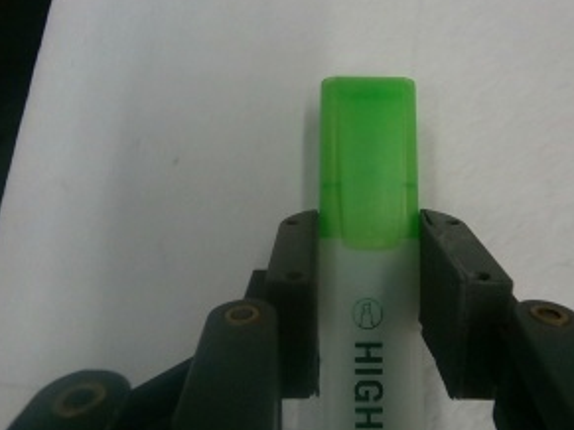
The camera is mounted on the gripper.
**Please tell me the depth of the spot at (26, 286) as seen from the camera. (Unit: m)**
0.125 m

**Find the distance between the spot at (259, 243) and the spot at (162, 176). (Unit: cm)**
3.4 cm

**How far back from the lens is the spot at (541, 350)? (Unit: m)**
0.057 m

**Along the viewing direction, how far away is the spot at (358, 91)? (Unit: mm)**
95 mm

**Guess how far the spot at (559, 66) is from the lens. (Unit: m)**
0.120 m

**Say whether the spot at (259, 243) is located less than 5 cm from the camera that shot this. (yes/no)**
no

